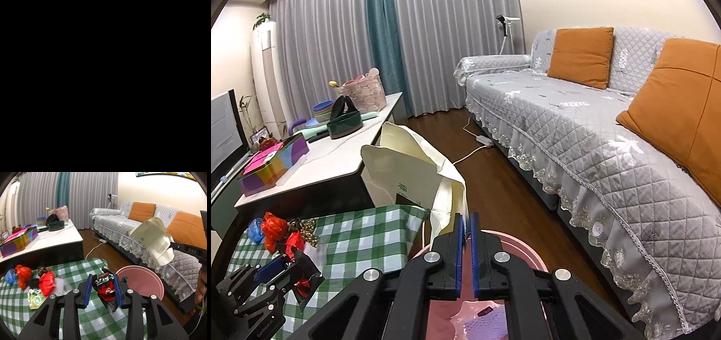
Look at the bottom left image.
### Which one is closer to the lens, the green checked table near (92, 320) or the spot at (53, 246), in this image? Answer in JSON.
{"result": "green checked table near (92, 320)"}

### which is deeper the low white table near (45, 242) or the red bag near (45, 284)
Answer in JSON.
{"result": "low white table"}

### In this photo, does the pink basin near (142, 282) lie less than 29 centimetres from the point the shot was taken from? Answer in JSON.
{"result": false}

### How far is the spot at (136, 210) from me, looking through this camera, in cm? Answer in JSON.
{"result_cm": 118.8}

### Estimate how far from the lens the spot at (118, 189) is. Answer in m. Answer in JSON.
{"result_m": 1.751}

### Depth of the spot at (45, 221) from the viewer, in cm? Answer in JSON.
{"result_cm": 59.3}

